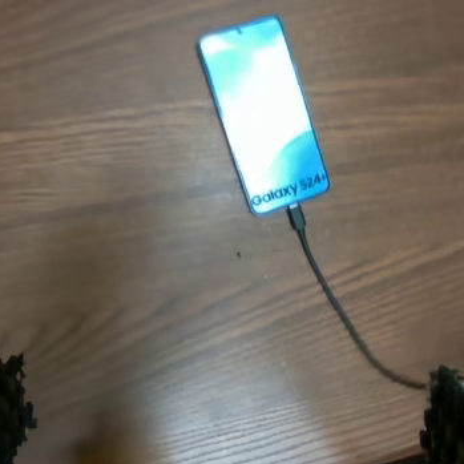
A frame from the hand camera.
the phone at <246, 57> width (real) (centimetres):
7
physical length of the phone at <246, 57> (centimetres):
16
